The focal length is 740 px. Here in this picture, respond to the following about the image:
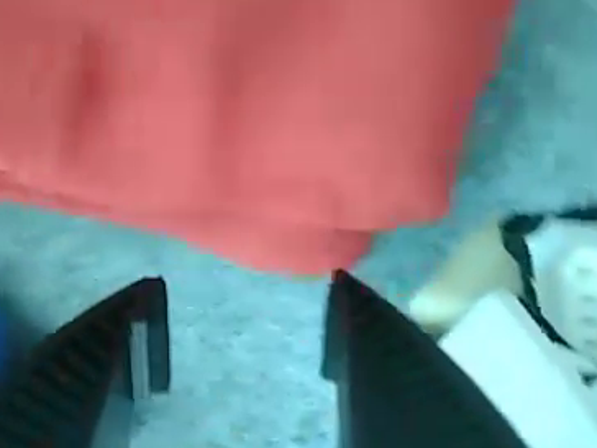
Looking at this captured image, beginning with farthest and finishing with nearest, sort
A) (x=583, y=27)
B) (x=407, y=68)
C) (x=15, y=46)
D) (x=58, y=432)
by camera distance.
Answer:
(x=583, y=27) → (x=407, y=68) → (x=15, y=46) → (x=58, y=432)

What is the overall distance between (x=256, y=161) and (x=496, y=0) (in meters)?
0.062

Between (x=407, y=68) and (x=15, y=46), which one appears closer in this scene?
(x=15, y=46)

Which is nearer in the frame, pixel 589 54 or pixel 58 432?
pixel 58 432

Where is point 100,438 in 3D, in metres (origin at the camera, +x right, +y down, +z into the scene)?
(-0.026, 0.028, 0.096)

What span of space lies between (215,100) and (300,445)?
12.7 centimetres

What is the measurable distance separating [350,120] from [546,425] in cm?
9.1

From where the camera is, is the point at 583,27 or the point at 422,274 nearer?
the point at 583,27

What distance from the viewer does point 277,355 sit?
0.212 meters

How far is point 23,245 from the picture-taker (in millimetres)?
179

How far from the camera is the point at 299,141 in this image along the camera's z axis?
0.157 m

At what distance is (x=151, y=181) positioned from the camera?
0.153 m

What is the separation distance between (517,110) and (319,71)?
0.063m

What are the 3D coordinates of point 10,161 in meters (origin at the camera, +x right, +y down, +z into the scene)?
(-0.057, -0.012, 0.141)

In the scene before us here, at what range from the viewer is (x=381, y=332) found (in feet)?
0.392

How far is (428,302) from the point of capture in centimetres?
22.4

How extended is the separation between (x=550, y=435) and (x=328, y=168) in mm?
85

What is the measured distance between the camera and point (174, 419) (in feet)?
0.719

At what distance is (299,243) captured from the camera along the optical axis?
0.175 m

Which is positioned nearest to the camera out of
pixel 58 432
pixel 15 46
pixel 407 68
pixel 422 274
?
pixel 58 432

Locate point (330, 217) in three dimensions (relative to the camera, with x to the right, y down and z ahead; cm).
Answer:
(0.7, -0.2, 16.8)

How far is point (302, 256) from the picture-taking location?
17.9cm

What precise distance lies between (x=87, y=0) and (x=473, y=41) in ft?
0.268
